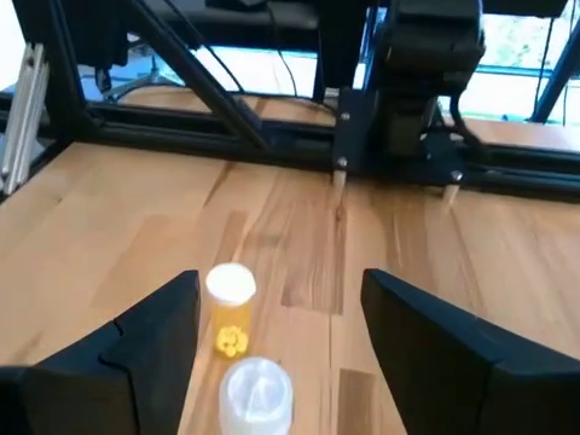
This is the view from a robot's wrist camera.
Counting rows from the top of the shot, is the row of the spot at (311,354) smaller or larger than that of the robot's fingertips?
Larger.

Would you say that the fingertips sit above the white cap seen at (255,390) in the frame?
Yes.

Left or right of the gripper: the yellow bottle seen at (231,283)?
Left.

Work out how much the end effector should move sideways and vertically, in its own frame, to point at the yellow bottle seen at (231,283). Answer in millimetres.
Left 21 mm and down 53 mm.

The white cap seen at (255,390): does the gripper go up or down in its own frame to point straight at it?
Down.

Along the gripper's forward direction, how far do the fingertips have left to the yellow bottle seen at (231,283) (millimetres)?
~91 mm.

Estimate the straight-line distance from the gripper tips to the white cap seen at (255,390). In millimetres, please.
~79 mm.

